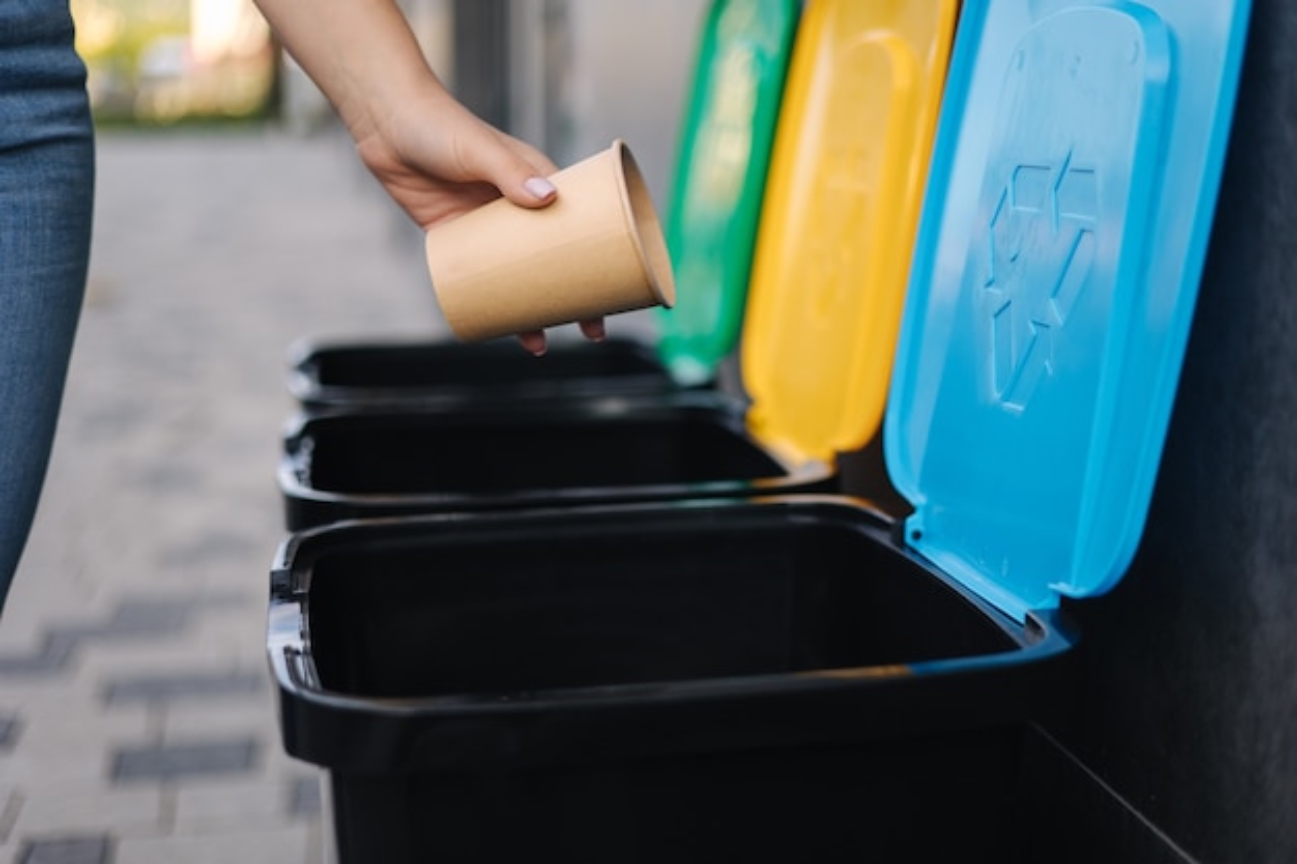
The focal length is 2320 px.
**Question:** How far is the black bin at (531, 456) from the paper cup at (554, 253)?
[A] 128 centimetres [B] 51 centimetres [C] 81 centimetres [D] 202 centimetres
**Answer:** B

**Question:** I'm trying to figure out if the black bin at (531, 456) or the paper cup at (554, 253) is closer to the camera. Which?
[A] the black bin [B] the paper cup
**Answer:** B

**Question:** How long is the paper cup at (554, 253) in reality?
[A] 25 centimetres [B] 11 centimetres [C] 16 centimetres
**Answer:** B

